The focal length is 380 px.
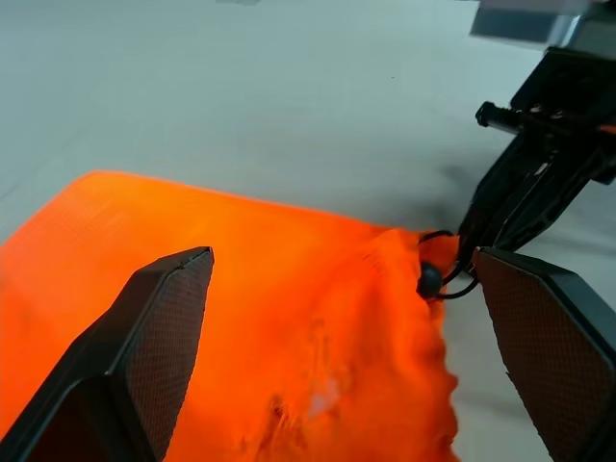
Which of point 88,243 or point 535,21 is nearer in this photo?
point 535,21

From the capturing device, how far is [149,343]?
0.065m

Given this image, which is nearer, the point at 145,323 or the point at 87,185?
the point at 145,323

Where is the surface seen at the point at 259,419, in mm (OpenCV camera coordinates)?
(-17, 65, 129)

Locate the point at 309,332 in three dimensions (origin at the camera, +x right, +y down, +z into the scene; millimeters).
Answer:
(1, 39, 145)

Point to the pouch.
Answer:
[279,328]

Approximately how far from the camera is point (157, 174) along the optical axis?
22.8 cm

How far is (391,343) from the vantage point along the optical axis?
5.25 inches

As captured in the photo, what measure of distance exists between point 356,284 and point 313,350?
33mm

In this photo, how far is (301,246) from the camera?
0.601ft

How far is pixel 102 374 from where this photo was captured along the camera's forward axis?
0.182 feet

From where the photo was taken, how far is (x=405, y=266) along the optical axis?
0.160 metres

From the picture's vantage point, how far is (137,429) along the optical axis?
0.060 meters

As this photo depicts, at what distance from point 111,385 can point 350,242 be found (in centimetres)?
13.9

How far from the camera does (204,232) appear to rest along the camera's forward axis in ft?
0.637

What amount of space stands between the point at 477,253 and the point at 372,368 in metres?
0.055

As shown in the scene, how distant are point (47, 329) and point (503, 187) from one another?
0.667ft

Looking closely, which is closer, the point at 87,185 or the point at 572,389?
the point at 572,389
